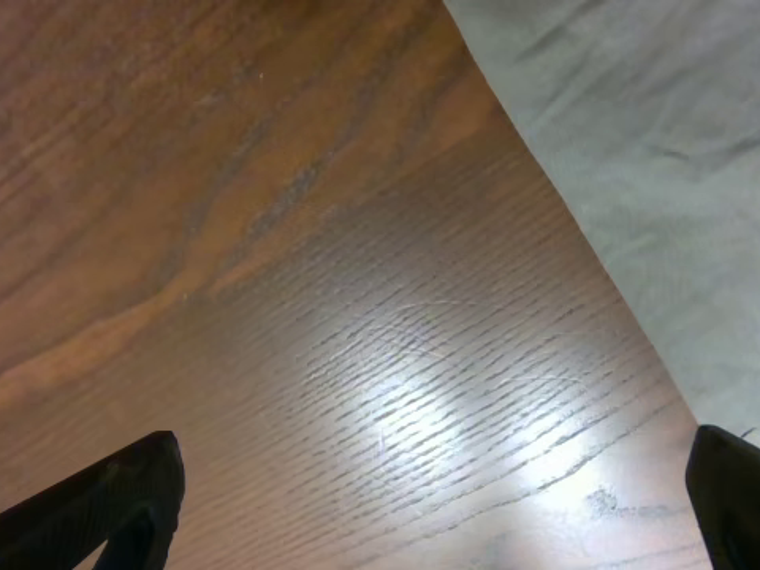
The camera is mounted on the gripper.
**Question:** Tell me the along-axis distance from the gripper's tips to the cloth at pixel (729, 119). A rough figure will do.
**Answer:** roughly 13 centimeters

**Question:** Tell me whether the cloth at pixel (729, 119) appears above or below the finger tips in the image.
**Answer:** above

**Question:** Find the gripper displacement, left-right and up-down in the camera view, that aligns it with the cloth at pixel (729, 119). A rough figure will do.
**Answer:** right 11 centimeters, then up 5 centimeters

